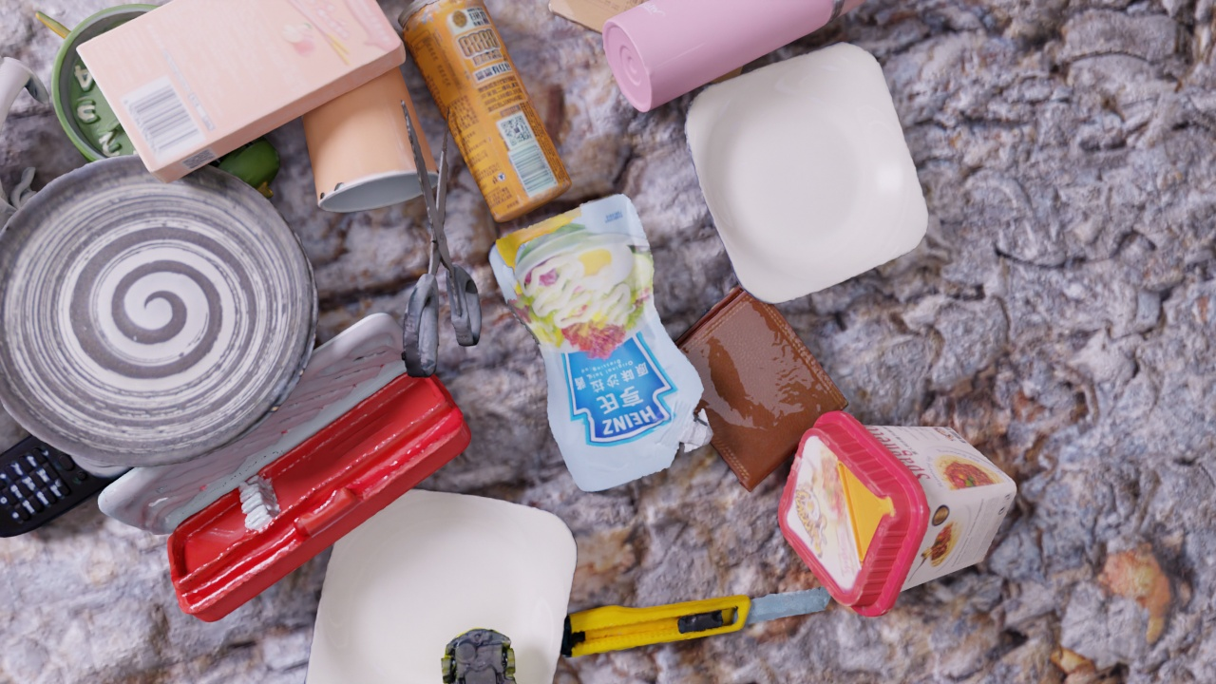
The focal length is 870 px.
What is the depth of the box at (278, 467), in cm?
53.3
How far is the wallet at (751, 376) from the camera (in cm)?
63.6
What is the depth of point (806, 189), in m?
0.616
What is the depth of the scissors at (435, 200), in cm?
53.4
